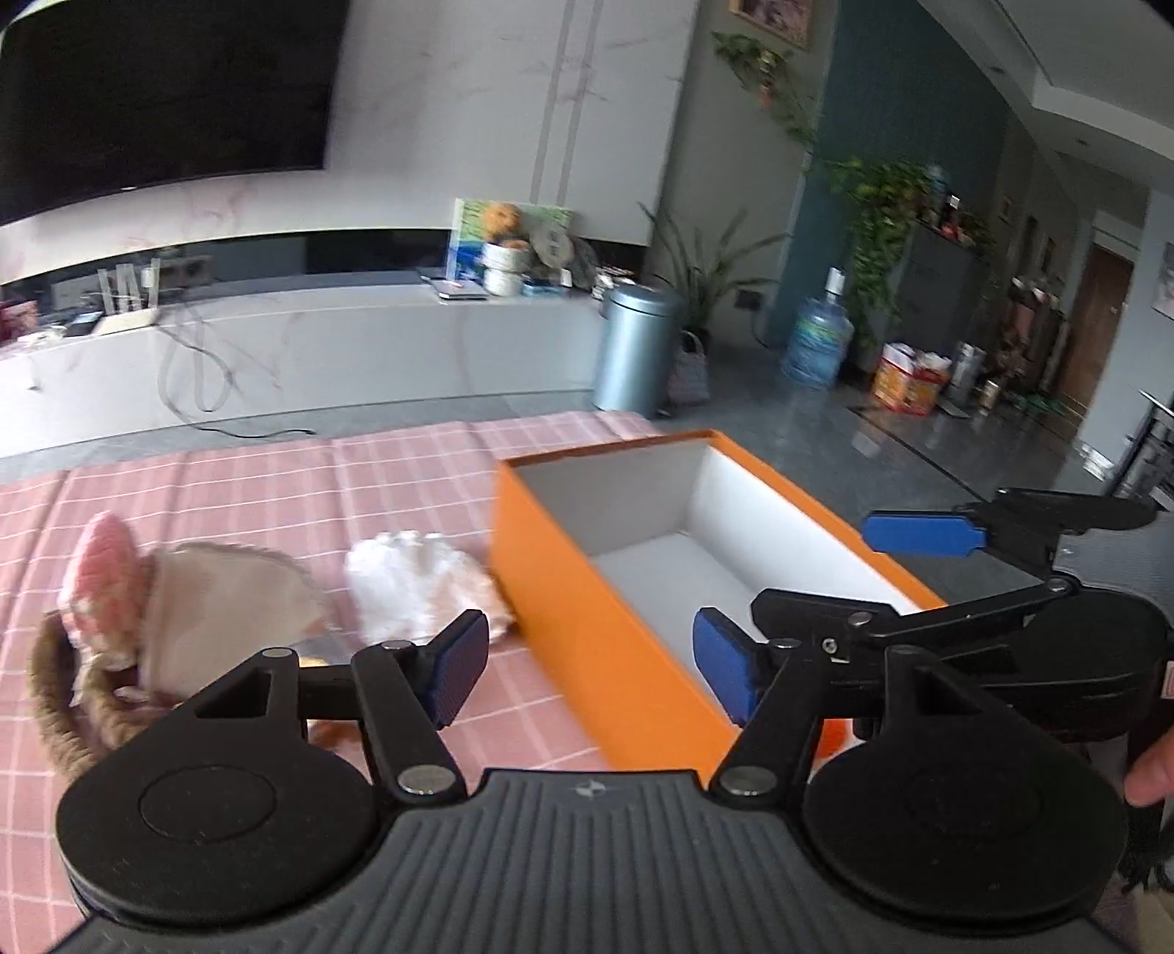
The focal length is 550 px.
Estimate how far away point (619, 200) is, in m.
1.762
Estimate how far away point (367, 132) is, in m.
1.257
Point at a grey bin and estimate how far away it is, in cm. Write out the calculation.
Location: (642, 316)
Edge pixels: (603, 346), (674, 355)
Size in pixels = √((674 - 603)² + (355 - 346)²) = 72 px
Real size ≈ 22.1 cm
Depth = focal length · real size / size in pixels = 550 · 22.1 / 72 = 168.8 cm
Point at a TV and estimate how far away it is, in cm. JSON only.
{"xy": [230, 111], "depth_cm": 94.8}
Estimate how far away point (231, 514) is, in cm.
42.8
